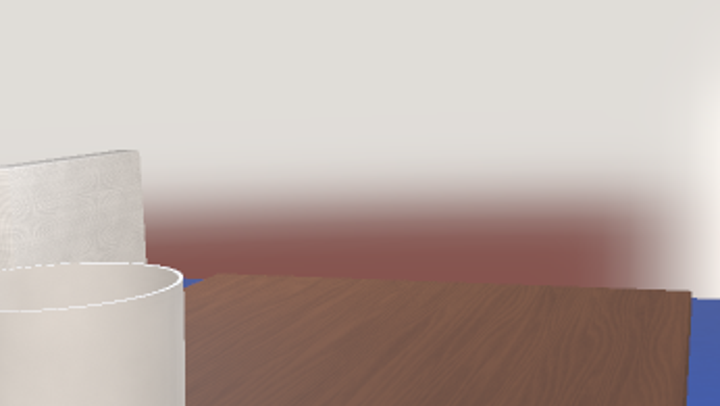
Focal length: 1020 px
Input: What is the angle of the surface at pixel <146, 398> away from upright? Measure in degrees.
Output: 2
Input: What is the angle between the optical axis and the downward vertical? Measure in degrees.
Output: 83
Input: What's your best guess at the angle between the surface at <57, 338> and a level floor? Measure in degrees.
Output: 88
